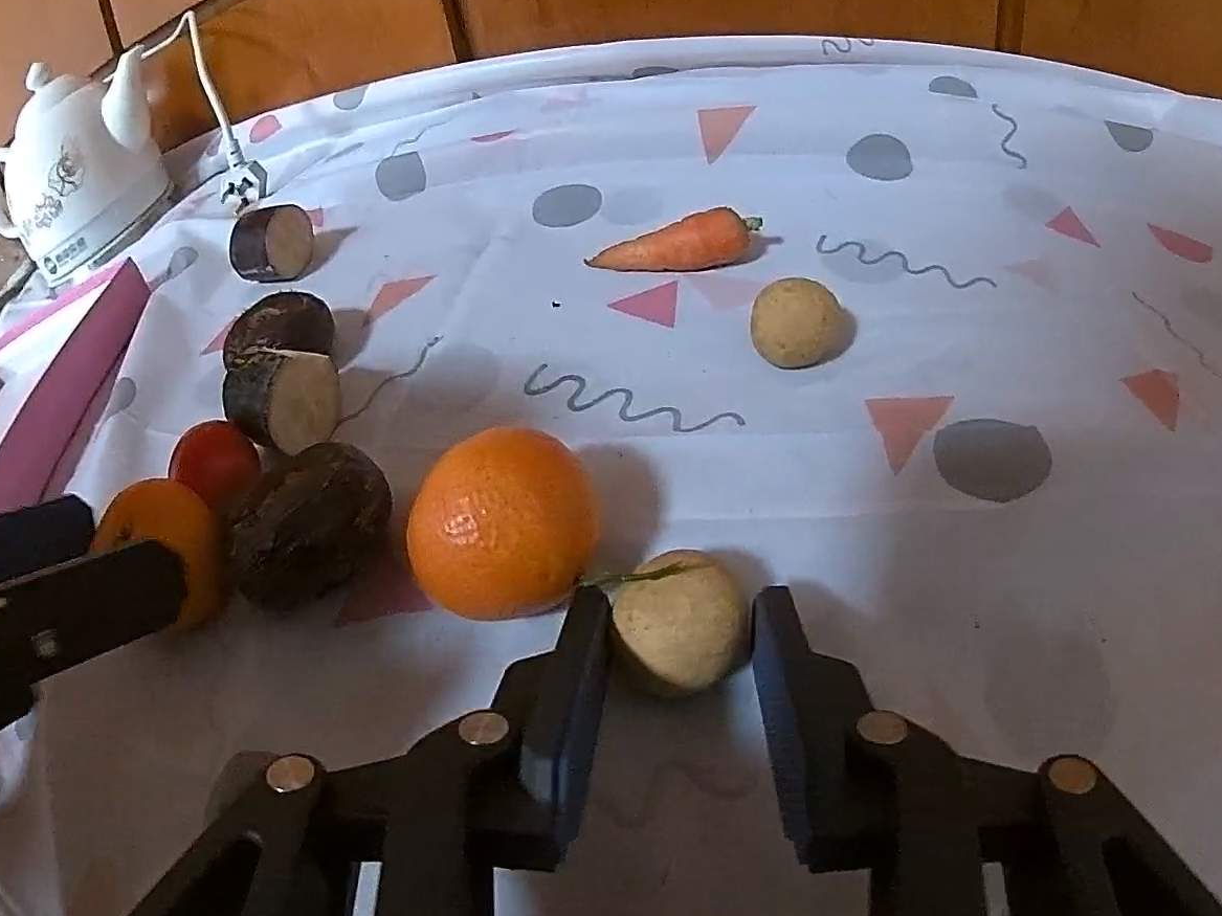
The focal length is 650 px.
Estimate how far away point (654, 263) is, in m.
0.225
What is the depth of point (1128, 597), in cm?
11.7
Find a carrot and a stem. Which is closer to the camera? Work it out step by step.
Carrot: at (679, 243), depth ≈ 22.0 cm
Stem: at (654, 575), depth ≈ 11.7 cm
Compare the depths: 11.7 < 22.0
Closer to the camera: stem
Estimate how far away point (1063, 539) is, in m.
0.130
